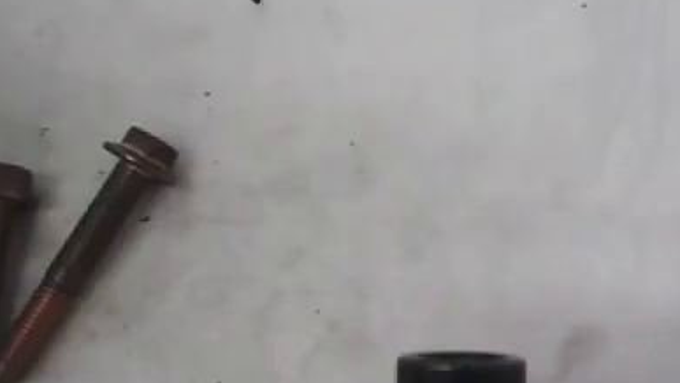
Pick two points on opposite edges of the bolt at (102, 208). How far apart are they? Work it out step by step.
Real size ≈ 6.3 cm
Opposite edges: (9, 335), (156, 137)
Size in the image = √((156 - 9)² + (335 - 137)²) = 247 px
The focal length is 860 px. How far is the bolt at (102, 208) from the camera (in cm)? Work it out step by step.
Distance from the camera = focal length · real size / size in the image = 860 · 6.3 / 247 = 21.9 cm
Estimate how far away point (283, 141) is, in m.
0.250
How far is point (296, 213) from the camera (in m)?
0.244
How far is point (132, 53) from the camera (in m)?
0.254
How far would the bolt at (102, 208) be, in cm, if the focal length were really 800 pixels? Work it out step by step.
Distance from the camera = focal length · real size / size in the image = 800 · 6.3 / 247 = 20.4 cm
